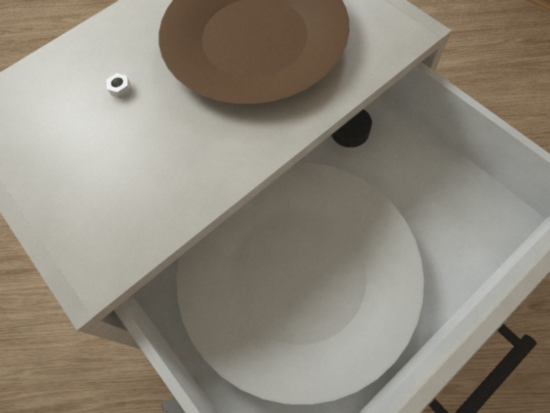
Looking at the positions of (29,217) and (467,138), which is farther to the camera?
(467,138)

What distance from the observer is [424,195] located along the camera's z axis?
454 mm

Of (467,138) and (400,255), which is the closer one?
(400,255)

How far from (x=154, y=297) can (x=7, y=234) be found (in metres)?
0.694

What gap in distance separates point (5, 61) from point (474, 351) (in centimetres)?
130.7

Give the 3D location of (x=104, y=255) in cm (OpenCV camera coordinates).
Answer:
(-13.7, 4.0, 34.0)

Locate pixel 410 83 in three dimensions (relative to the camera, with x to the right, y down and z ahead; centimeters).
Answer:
(14.8, -13.5, 46.4)

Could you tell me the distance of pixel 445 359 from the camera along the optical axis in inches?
12.21

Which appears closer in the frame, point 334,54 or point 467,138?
point 334,54

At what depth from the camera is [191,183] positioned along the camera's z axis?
36.3 centimetres

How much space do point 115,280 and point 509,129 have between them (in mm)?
377

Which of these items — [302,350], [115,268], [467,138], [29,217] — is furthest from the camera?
[467,138]

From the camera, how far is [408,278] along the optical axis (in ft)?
1.318

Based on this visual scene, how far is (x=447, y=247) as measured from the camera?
1.409 feet

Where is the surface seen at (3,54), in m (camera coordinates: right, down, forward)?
(-0.739, -0.413, 1.157)

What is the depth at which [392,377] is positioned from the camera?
1.258 feet

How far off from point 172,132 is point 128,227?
95 millimetres

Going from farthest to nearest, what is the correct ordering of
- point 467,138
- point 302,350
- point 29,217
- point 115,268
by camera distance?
point 467,138
point 302,350
point 29,217
point 115,268

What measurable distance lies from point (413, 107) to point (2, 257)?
88.8 centimetres

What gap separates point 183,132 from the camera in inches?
15.15

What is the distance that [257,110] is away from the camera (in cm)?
39.0

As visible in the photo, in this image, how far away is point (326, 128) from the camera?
378 mm

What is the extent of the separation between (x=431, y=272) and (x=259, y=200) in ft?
0.617
